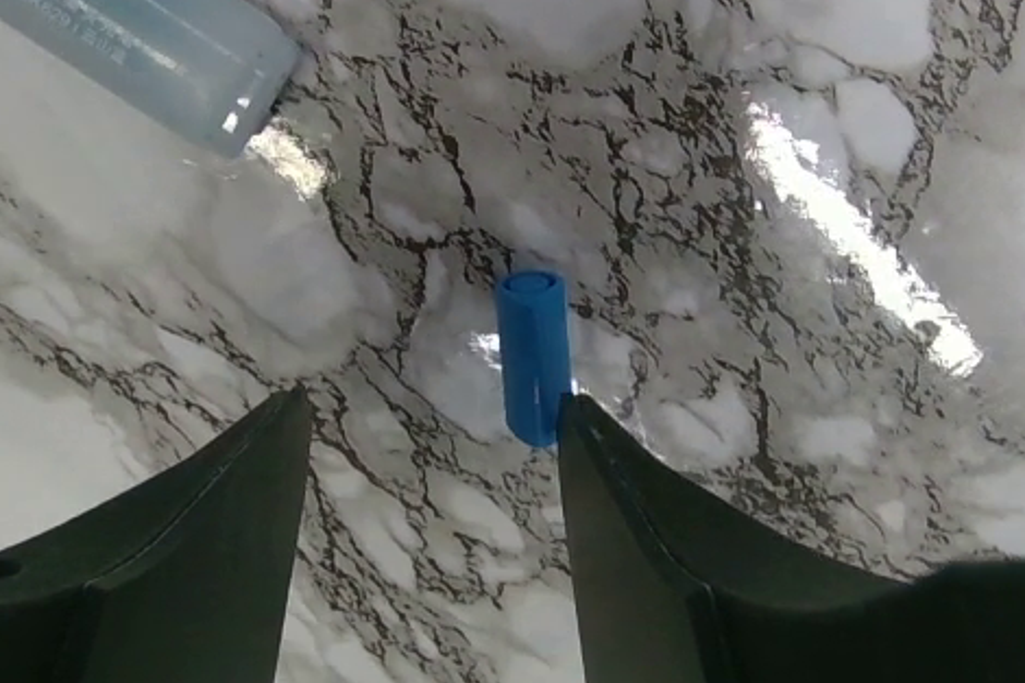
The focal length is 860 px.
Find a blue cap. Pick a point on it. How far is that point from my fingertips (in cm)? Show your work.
Where the fingertips would meet: at (431, 417), depth ≈ 14.9 cm
Blue cap: at (533, 297), depth ≈ 14.6 cm
Ahead = object depth − fingertip depth = 14.6 − 14.9 = -0.3 cm
Right of the fingertips ≈ 1.7 cm
Down from the fingertips ≈ -2.1 cm
Straight-line distance = √(ahead² + right² + down²) = √((-0.3)² + 1.7² + (-2.1)²) = 2.7 cm
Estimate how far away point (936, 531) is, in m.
0.17
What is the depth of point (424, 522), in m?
0.18
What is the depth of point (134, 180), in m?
0.15
